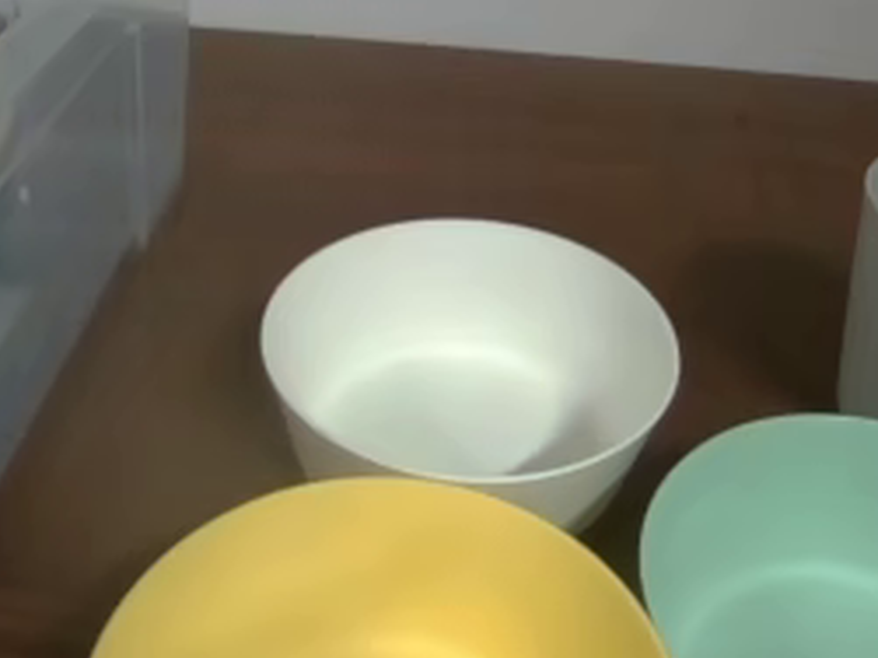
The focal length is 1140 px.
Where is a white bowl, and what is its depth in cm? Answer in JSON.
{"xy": [470, 344], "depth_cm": 38.0}
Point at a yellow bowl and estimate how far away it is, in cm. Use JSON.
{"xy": [376, 645], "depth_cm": 27.9}
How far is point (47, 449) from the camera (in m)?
0.343
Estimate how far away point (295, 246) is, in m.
0.446
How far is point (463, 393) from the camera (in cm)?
36.8
